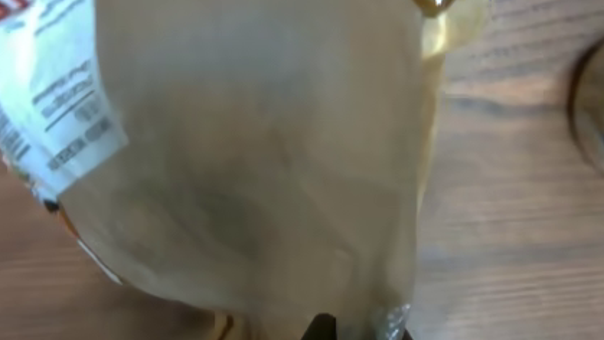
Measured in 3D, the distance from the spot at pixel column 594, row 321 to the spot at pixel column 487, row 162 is 9.3 cm.
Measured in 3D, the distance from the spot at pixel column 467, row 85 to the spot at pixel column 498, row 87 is 1.3 cm.
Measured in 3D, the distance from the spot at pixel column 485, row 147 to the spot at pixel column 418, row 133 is 2.9 cm.
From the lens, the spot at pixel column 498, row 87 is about 18.4 cm away.
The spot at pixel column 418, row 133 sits 18.9 cm from the camera.
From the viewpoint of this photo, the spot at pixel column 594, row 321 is 20.0 cm away.
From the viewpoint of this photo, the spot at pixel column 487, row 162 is 19.0 cm away.
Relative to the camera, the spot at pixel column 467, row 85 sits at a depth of 18.5 cm.
